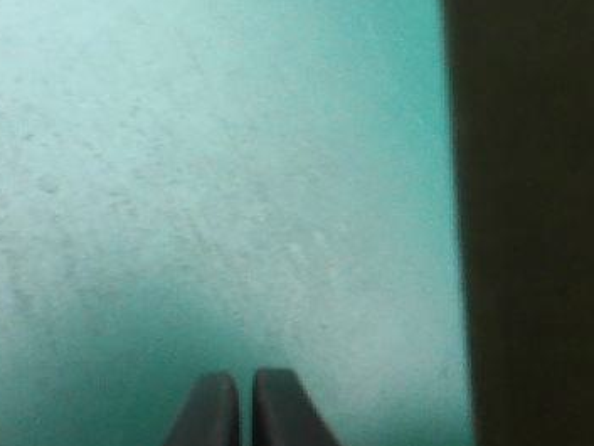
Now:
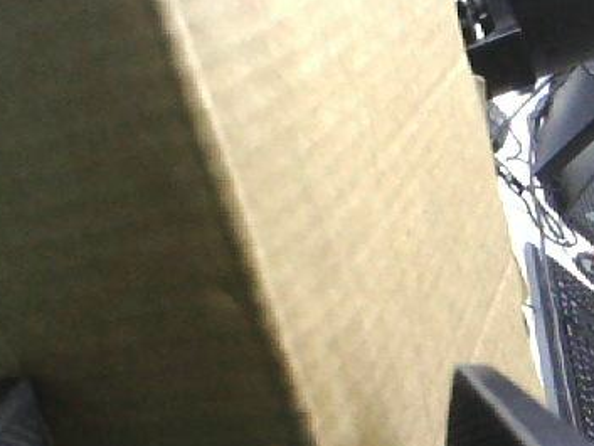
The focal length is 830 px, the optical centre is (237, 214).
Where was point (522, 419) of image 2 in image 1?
on the gripper
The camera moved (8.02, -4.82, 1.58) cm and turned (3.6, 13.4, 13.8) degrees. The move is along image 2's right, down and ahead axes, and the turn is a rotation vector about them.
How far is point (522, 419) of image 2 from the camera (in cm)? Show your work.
In image 1: it moves with the camera, so can't triangulate
Depth: about 9.8 cm
